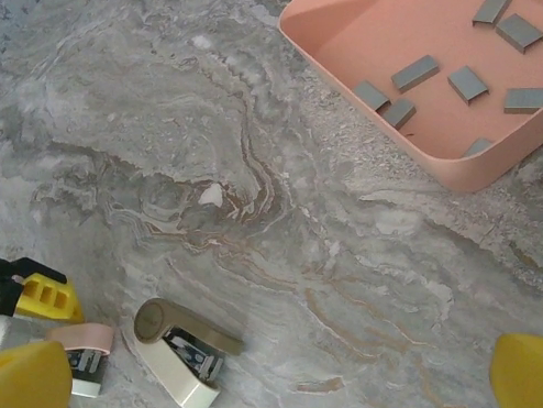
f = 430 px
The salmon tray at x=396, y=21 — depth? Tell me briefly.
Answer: The depth at the salmon tray at x=396, y=21 is 0.295 m.
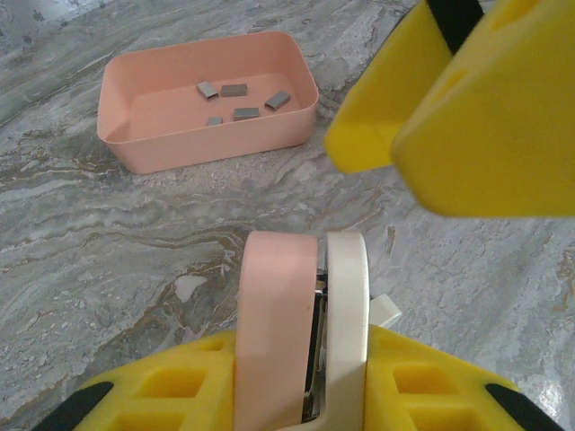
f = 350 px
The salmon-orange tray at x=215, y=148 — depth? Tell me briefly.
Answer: The depth at the salmon-orange tray at x=215, y=148 is 0.295 m.
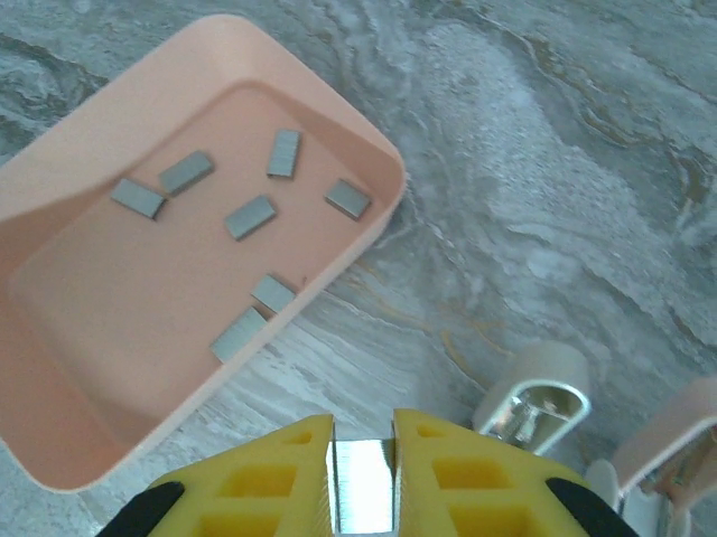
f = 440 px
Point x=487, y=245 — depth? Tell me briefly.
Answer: The depth at point x=487, y=245 is 0.210 m.
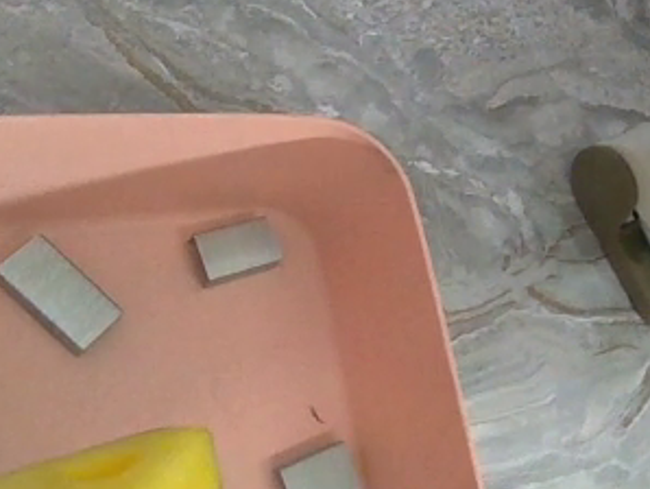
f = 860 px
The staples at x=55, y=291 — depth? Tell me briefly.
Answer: The depth at the staples at x=55, y=291 is 0.202 m.
